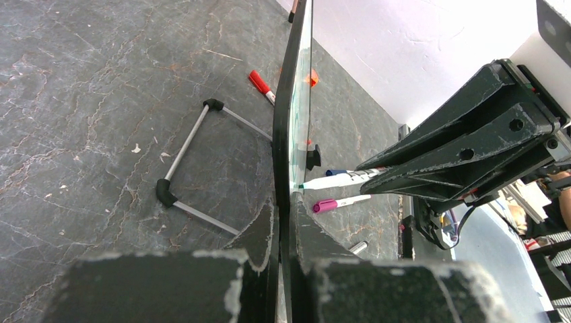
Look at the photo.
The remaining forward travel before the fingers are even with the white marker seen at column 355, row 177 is 6cm.
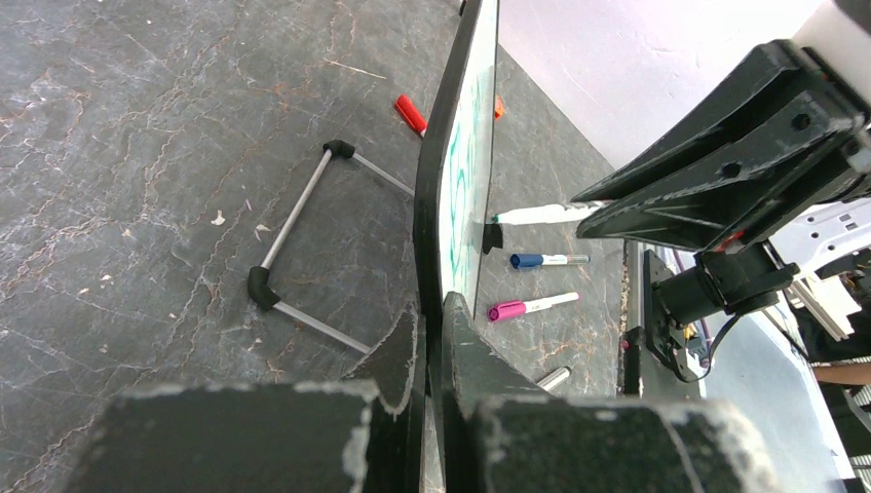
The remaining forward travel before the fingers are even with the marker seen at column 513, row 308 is 12cm.
